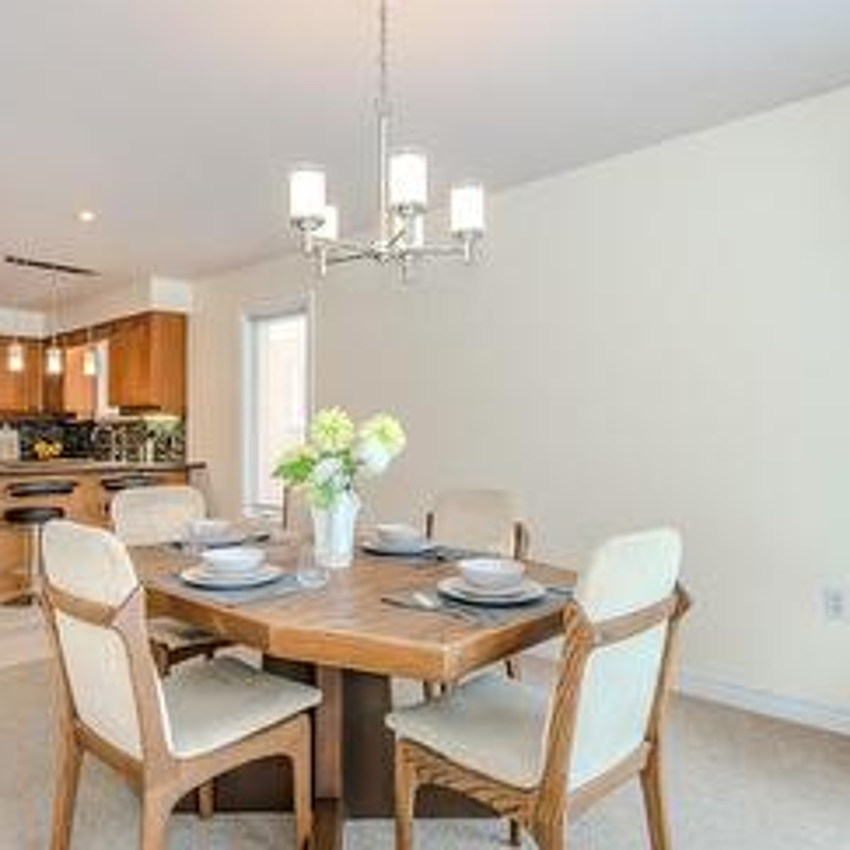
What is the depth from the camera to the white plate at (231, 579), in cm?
192.8
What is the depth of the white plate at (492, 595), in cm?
181.9
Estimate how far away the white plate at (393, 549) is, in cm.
252.0
